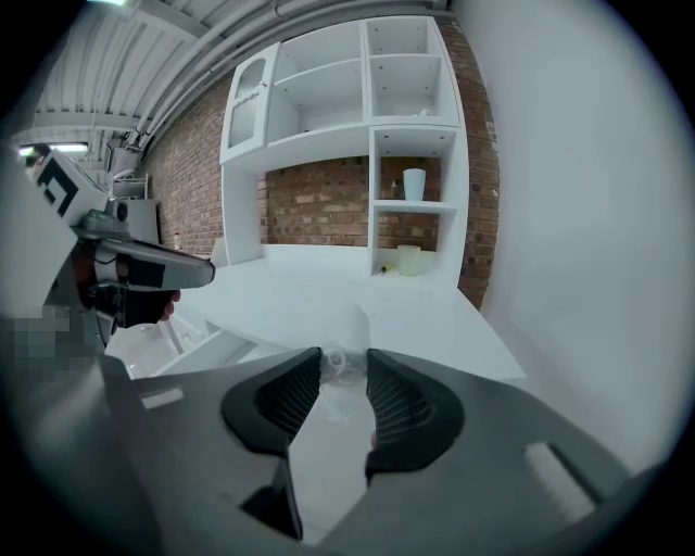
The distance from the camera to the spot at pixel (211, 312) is 12 inches.
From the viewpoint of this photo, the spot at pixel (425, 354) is 9 inches away.
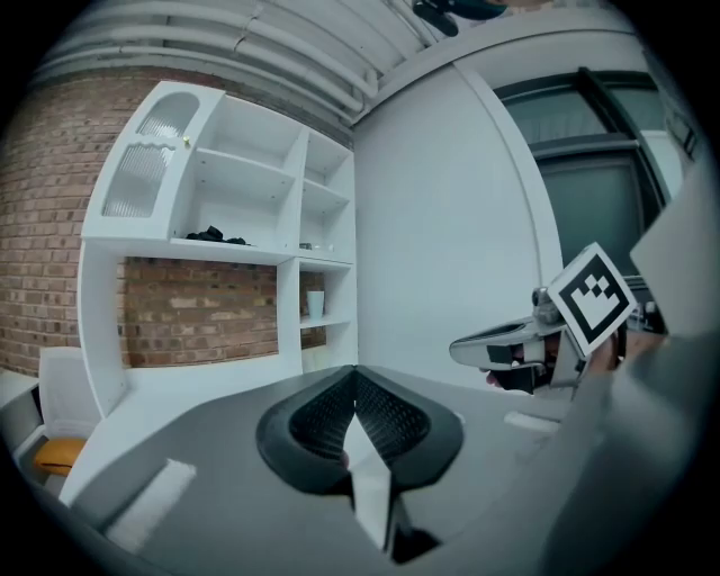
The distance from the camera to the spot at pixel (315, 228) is 37 inches.
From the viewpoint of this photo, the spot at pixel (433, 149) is 32 inches away.
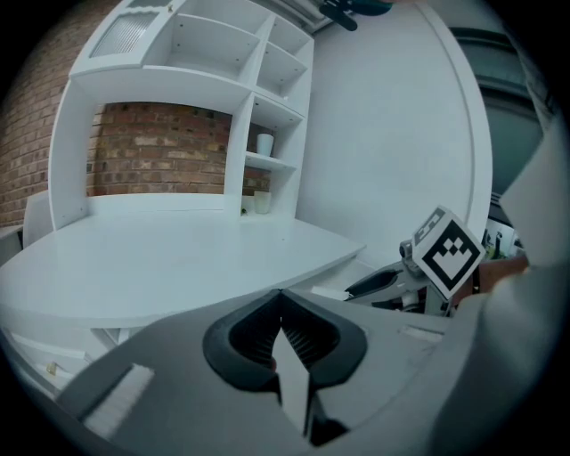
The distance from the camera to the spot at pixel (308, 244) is 14 inches.
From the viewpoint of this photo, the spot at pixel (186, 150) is 21 inches away.
